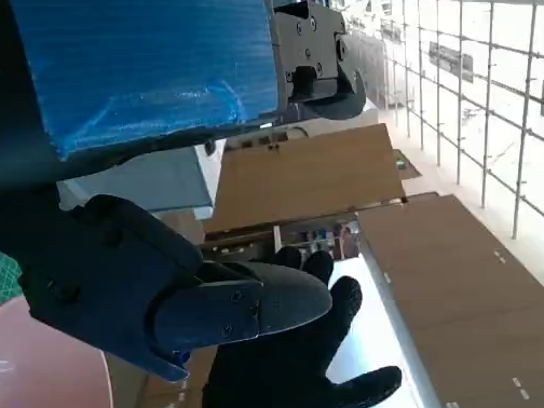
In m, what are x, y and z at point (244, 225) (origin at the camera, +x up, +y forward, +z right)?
(-0.173, 3.518, -0.224)

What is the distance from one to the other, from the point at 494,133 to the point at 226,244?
7.554ft

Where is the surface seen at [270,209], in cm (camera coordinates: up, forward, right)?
(-4.9, 358.2, -1.0)

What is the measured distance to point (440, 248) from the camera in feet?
8.711

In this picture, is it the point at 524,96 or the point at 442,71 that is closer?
the point at 524,96

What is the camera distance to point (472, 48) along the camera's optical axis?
327.1 centimetres

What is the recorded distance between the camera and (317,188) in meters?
3.656

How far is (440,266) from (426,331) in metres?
0.529

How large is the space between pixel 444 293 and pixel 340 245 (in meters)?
0.979

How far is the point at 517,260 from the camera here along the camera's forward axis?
243.6cm

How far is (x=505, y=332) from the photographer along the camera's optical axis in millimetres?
2032

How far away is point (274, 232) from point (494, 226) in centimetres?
168.7

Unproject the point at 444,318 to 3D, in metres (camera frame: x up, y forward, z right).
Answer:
(-0.600, 2.175, 0.899)

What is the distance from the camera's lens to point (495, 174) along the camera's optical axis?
3295 millimetres

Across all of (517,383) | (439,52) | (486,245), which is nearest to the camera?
(517,383)

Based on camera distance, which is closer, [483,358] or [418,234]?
[483,358]

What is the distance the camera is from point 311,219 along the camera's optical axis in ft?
11.143

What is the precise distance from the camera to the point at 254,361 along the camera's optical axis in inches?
11.72

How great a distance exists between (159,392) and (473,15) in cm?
336.5

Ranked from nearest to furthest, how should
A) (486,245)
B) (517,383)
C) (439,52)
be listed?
(517,383) < (486,245) < (439,52)

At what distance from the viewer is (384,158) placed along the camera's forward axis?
3793 mm

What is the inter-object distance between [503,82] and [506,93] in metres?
0.083

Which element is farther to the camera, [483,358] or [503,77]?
[503,77]
